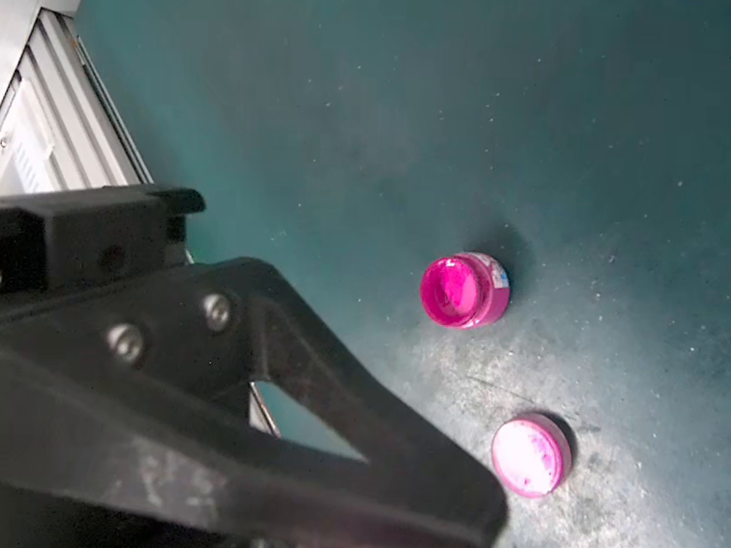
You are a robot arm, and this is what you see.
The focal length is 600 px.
camera depth of the small pink plastic paint jar located at (466,285) (inches): 10.5
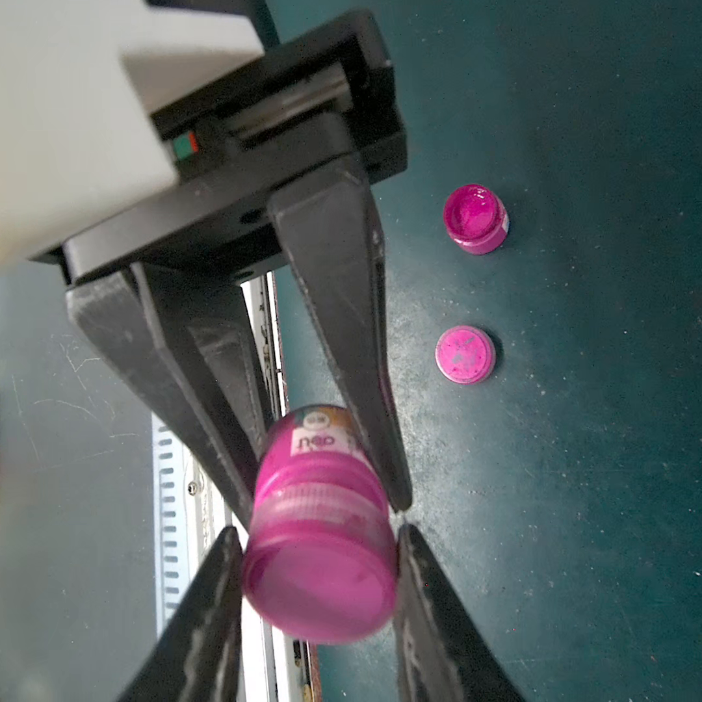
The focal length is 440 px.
camera depth of the small pink plastic paint jar located at (321,551) (inches): 3.3
